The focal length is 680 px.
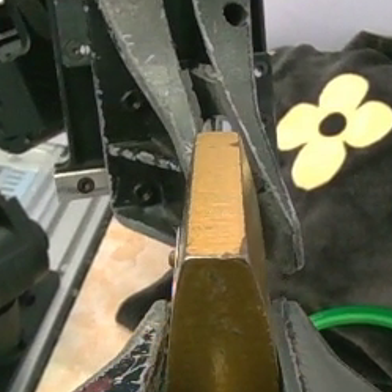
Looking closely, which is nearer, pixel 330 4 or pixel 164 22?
pixel 164 22

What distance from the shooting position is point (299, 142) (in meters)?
0.563

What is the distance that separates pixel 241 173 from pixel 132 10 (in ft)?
0.327

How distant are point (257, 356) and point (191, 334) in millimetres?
11

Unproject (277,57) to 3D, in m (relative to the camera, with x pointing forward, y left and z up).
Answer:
(0.654, -0.080, 0.132)

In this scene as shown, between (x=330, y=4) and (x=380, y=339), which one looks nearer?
(x=380, y=339)

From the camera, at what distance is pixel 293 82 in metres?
0.609

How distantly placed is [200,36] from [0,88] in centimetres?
15.7

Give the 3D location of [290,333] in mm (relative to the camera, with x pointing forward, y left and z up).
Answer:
(121, -17, -25)

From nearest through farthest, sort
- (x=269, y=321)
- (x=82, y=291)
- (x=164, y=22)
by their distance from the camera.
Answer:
(x=269, y=321) → (x=164, y=22) → (x=82, y=291)

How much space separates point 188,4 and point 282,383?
0.451 ft

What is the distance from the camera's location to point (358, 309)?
20.40 inches

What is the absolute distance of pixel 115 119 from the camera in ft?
0.680

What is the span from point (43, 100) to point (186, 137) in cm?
16.3

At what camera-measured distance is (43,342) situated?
0.602 metres

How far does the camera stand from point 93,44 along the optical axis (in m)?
0.205

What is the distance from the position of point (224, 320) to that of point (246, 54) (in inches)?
4.54

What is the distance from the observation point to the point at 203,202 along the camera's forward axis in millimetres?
108

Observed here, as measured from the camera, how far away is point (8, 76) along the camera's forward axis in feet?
1.072

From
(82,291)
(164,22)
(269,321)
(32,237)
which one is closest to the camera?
(269,321)

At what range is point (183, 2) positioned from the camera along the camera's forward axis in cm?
21.2

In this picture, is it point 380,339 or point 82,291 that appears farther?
point 82,291

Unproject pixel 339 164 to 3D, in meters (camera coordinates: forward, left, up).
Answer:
(0.536, -0.115, 0.025)
